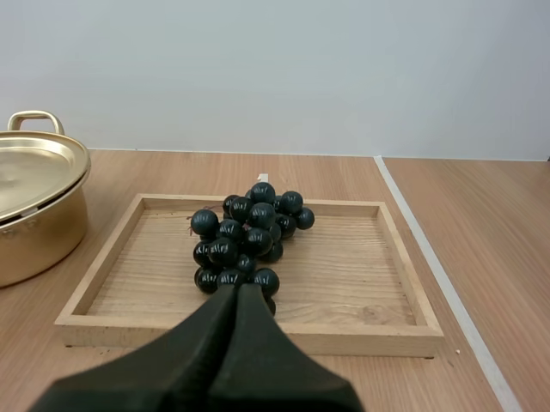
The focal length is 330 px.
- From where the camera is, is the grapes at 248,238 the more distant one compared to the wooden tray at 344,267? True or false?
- false
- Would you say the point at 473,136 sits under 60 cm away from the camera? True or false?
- true
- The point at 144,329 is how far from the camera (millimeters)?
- 223 mm
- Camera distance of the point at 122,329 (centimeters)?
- 22 cm
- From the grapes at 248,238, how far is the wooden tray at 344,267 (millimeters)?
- 96 mm
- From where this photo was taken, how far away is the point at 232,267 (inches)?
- 9 in
